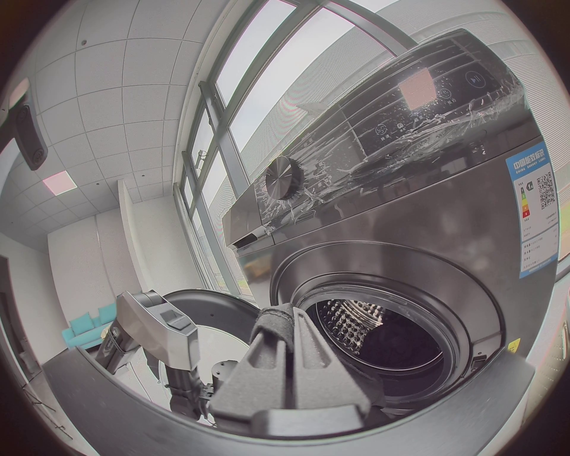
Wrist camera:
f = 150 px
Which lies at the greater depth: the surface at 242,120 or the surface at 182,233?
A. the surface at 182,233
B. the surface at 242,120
A
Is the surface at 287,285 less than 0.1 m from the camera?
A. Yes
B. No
B
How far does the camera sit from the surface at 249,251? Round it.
0.3 m
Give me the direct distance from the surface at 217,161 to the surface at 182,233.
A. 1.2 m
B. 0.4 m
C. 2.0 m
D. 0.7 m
C
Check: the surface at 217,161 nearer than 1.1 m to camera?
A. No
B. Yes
A
